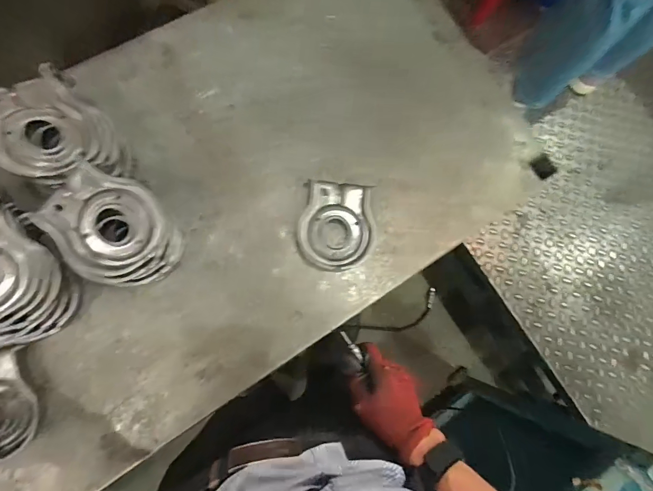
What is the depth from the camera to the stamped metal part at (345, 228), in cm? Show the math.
Opposite edges: (334, 182), (334, 271)
True span across the view ≈ 12.4 cm
Apparent span = 271 - 182 = 89 px
Focal length ≈ 360 px
Depth = focal length · true span / apparent span = 360 · 12.4 / 89 = 50.2 cm
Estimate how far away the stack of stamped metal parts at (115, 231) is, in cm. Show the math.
Opposite edges: (69, 174), (167, 275)
True span across the view ≈ 16.8 cm
Apparent span = √((167 - 69)² + (275 - 174)²) = 141 px
Depth = focal length · true span / apparent span = 360 · 16.8 / 141 = 42.9 cm
